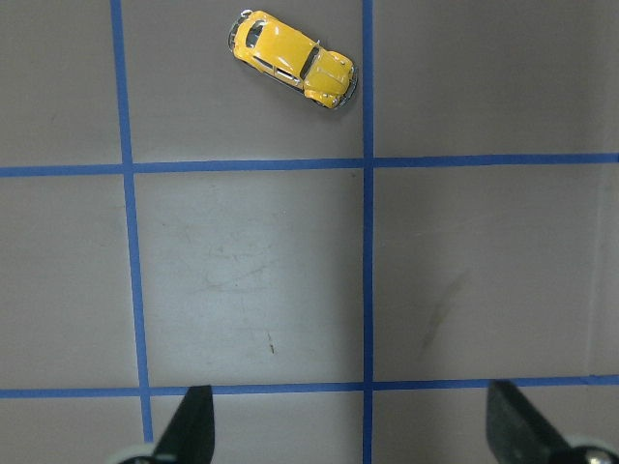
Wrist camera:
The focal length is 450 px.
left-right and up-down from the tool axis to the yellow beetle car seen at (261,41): left by 2 inches / up by 8 inches
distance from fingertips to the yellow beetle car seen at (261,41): 14 inches
